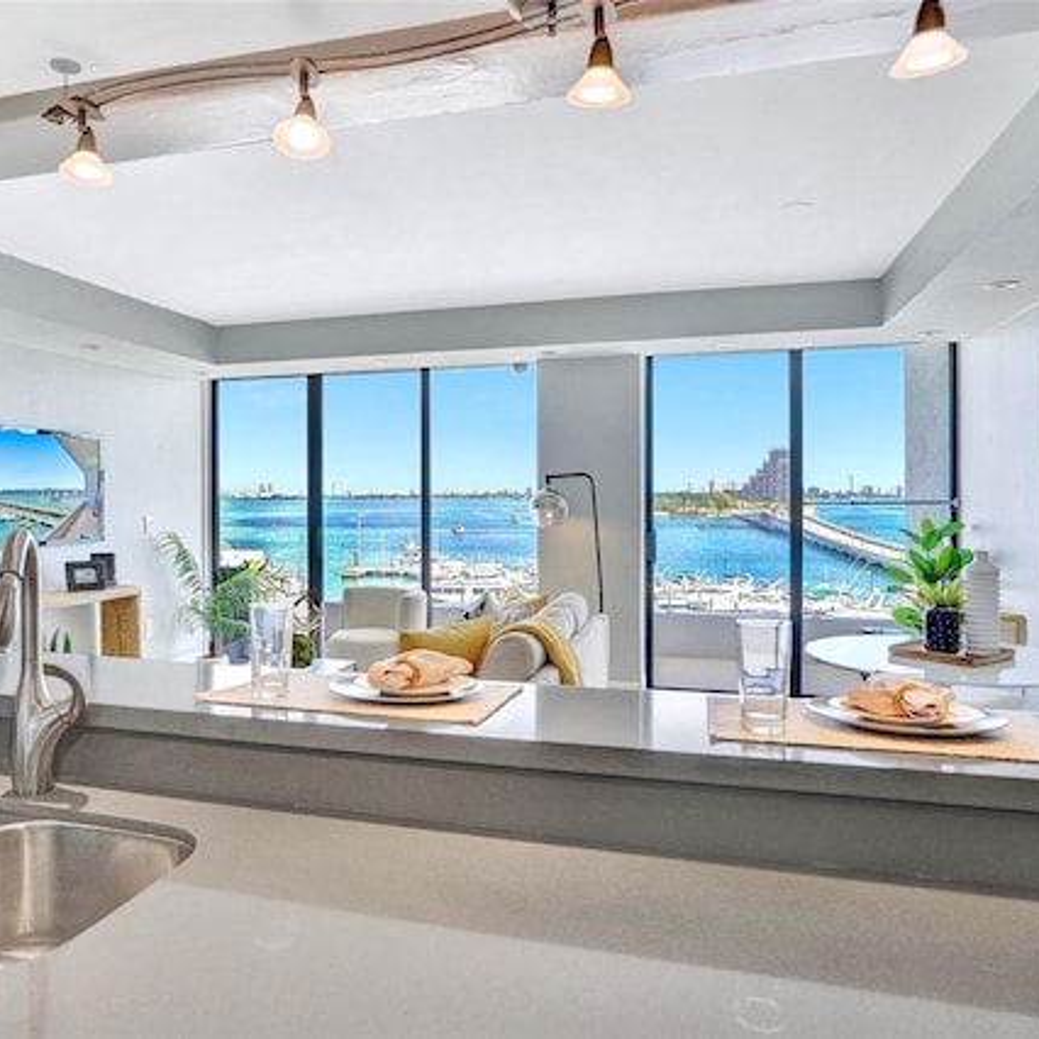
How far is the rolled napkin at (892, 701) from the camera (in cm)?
125.5
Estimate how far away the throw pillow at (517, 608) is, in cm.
420.3
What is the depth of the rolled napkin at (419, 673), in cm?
148.8
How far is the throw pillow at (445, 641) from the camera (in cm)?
343.0
